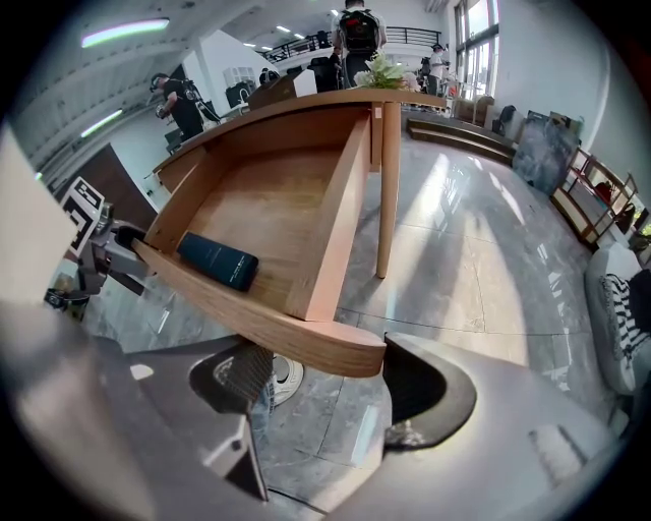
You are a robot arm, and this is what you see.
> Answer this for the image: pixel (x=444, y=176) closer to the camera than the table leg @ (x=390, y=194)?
Nope.
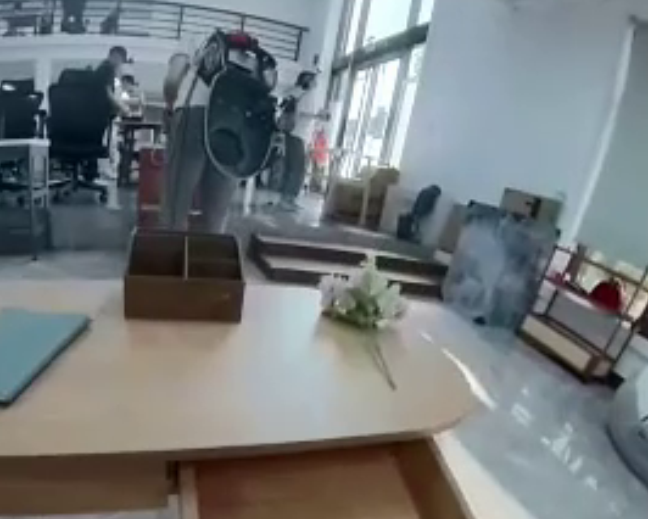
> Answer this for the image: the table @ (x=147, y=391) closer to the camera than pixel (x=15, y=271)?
Yep.
